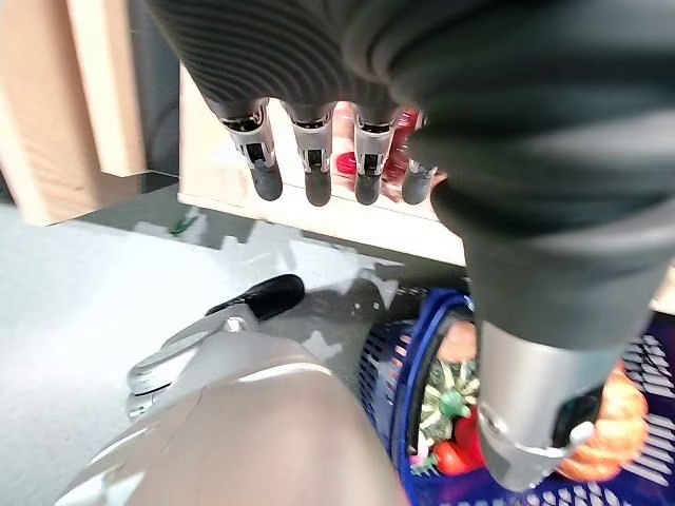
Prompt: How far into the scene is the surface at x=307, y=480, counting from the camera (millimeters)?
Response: approximately 121 millimeters

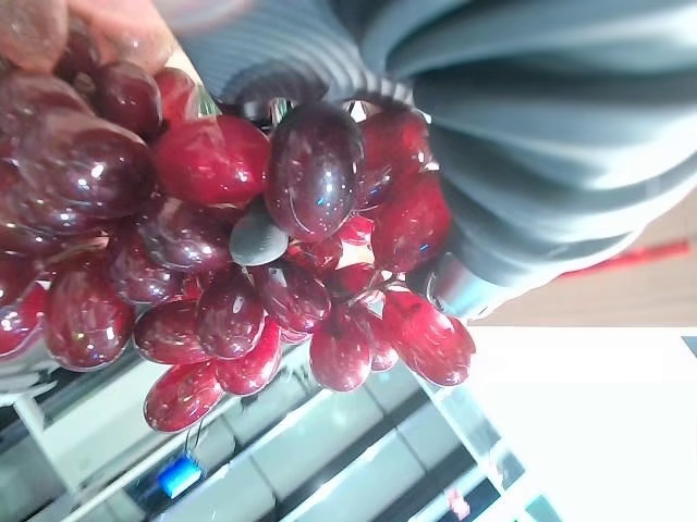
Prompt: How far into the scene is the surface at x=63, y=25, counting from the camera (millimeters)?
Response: approximately 89 millimeters

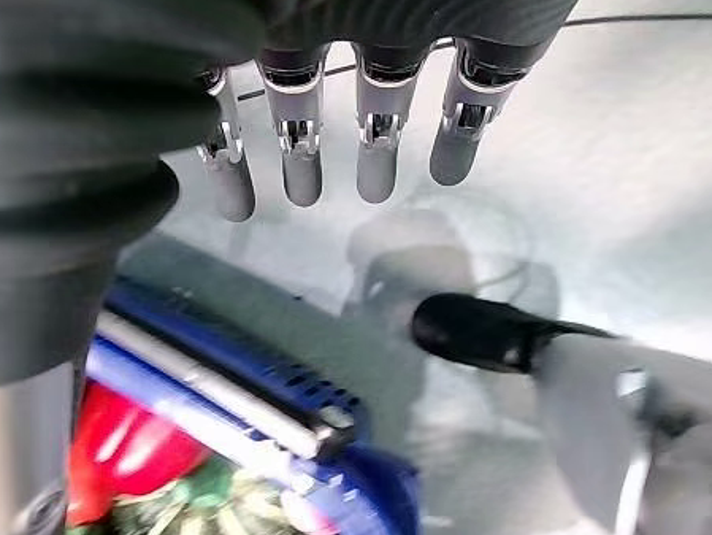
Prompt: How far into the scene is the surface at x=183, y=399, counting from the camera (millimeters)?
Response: approximately 204 millimeters

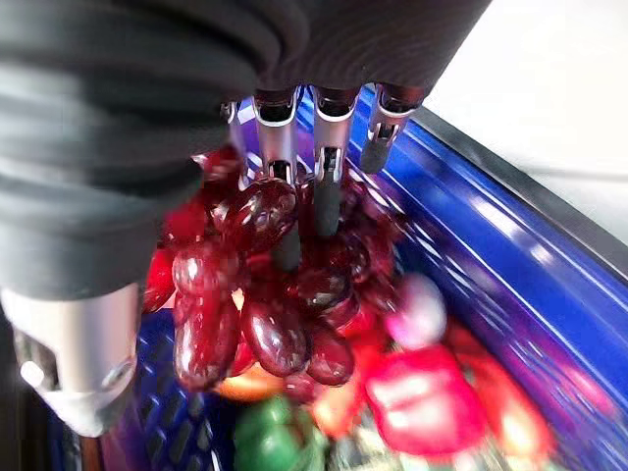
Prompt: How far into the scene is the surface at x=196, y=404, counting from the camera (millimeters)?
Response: approximately 274 millimeters

